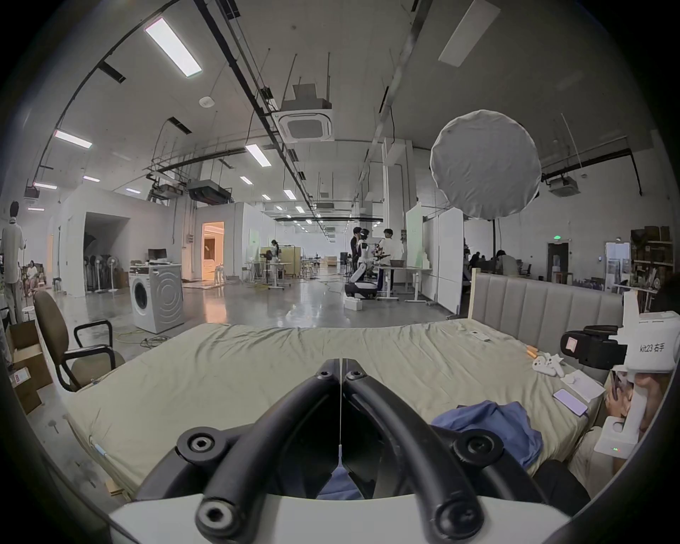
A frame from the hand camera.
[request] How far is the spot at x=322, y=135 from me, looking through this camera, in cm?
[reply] Estimated at 320.6 centimetres.
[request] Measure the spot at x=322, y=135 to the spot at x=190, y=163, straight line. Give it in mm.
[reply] About 4087 millimetres, straight-line.
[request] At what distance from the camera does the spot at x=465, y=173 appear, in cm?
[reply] Looks like 113.9 centimetres.
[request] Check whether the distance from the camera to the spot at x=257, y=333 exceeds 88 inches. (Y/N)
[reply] N
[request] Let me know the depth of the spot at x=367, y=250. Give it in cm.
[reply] Roughly 429.2 centimetres.
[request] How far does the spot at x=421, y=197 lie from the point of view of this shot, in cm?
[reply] It's roughly 656.5 centimetres from the lens.
